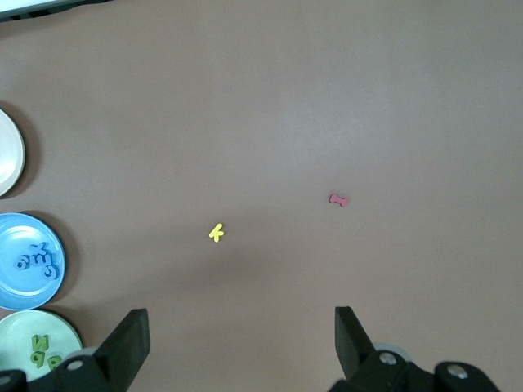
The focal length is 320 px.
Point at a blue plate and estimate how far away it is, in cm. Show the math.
Position in the image: (31, 251)
Opposite edges: (32, 217), (32, 308)
Size in pixels = 308 - 217 = 91 px
Actual size ≈ 18.5 cm
Distance from the camera = focal length * actual size / size in pixels = 320 * 18.5 / 91 = 65.1 cm
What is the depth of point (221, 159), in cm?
61.2
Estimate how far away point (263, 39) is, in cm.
58.6
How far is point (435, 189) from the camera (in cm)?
59.9
